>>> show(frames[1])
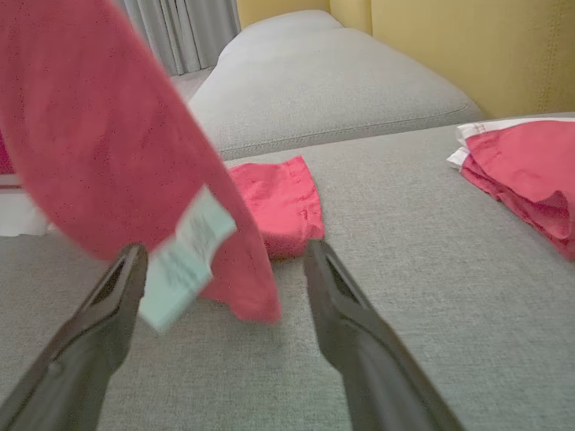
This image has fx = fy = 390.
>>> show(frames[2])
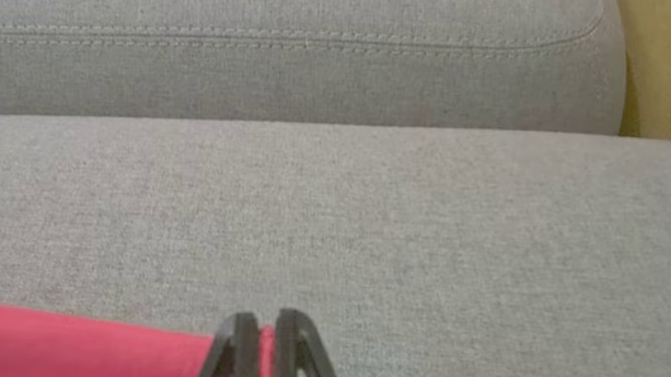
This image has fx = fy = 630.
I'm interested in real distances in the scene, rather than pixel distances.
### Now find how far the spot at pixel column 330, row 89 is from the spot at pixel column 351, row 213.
approximately 0.162 m

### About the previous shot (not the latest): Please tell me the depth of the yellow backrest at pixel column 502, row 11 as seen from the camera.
approximately 0.609 m

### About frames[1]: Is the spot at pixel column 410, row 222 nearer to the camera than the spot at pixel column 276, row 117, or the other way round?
the spot at pixel column 410, row 222

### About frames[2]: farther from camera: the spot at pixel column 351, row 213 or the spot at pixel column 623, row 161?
the spot at pixel column 623, row 161

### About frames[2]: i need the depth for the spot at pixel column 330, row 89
approximately 0.373 m

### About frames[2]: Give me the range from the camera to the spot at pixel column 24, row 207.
approximately 0.211 m

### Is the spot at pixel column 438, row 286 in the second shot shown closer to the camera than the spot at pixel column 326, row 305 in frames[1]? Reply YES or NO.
NO

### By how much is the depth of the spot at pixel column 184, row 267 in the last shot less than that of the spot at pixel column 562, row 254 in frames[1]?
0.053 m

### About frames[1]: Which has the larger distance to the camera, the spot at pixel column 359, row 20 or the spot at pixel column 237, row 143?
the spot at pixel column 359, row 20

